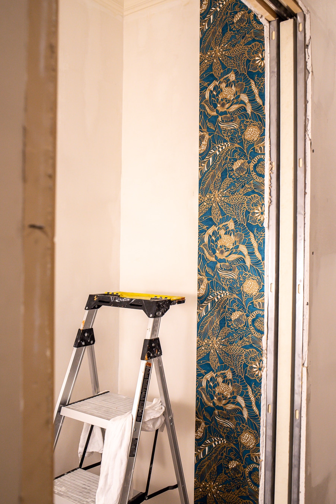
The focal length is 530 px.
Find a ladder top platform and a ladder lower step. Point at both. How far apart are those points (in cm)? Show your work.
Ladder top platform: pixel (134, 302), depth ≈ 234.1 cm
Ladder lower step: pixel (99, 408), depth ≈ 237.3 cm
Gap in the image plane ≈ 51.0 cm
Depth gap = 237.3 − 234.1 = 3.2 cm
Straight-line distance = √(gap in the image plane² + depth gap²) = √(51.0² + 3.2²) = 51.1 cm
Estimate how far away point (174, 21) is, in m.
2.733
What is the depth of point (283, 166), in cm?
176.1
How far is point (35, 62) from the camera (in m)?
1.024
